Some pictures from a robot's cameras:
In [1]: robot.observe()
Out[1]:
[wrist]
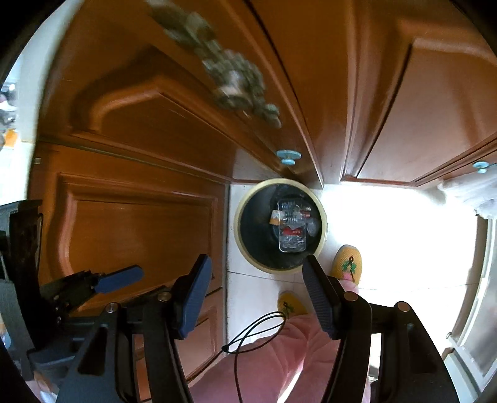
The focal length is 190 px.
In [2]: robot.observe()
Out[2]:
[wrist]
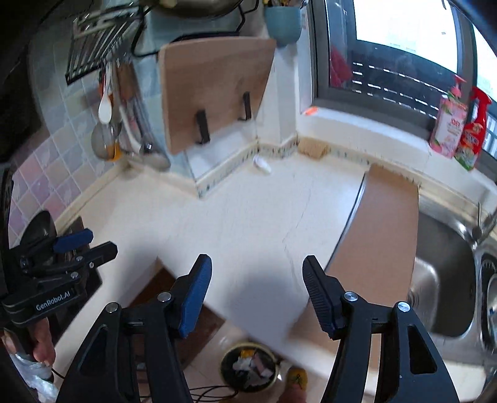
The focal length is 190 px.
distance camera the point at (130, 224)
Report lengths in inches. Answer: ~17.1 inches
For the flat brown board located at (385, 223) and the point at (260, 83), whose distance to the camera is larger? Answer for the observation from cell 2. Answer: the point at (260, 83)
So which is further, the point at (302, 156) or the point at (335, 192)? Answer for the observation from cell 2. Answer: the point at (302, 156)
